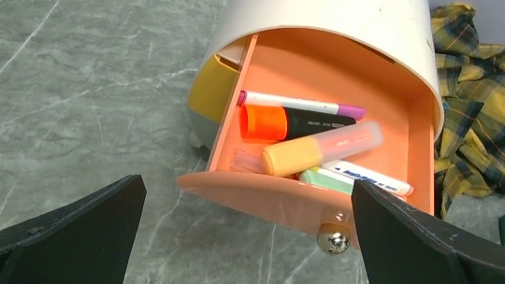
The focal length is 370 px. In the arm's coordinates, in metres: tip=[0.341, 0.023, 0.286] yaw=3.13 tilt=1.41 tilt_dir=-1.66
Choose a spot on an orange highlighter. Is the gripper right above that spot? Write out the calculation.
Orange highlighter: pixel (263, 120)
Spot straight below the gripper: (140, 278)
Gap right in the image: about 0.044 m
Gap up in the image: about 0.089 m
Image right, in the arm's axes = (cos(yaw), sin(yaw)) = (cos(3.13), sin(3.13)) = (-1.000, 0.012)
Image up, in the arm's axes = (-sin(yaw), cos(yaw)) = (-0.012, -1.000)
Move = gap right * image right + gap up * image up = 0.044 * (-1.000, 0.012) + 0.089 * (-0.012, -1.000) = (-0.045, -0.088) m
Goal = tip + move = (0.341, 0.023) + (-0.045, -0.088) = (0.296, -0.065) m
Length of the move = sqrt((-0.045)^2 + (-0.088)^2) = 0.099 m
Lined up (within 0.02 m)? 0.099 >= 0.02, so no
